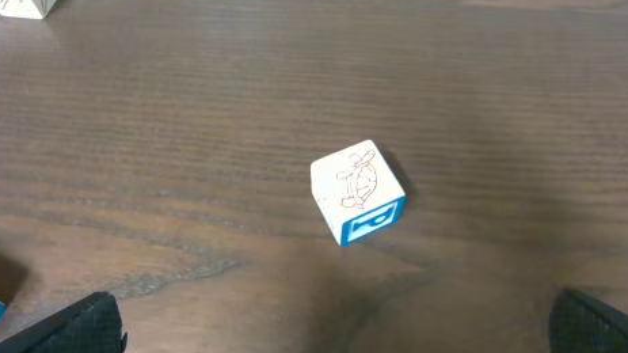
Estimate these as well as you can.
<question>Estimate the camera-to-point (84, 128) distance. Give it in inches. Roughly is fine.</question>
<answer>around 9 inches</answer>
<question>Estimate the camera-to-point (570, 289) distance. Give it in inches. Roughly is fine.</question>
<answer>around 7 inches</answer>
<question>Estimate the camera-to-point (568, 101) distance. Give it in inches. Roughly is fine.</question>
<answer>around 9 inches</answer>
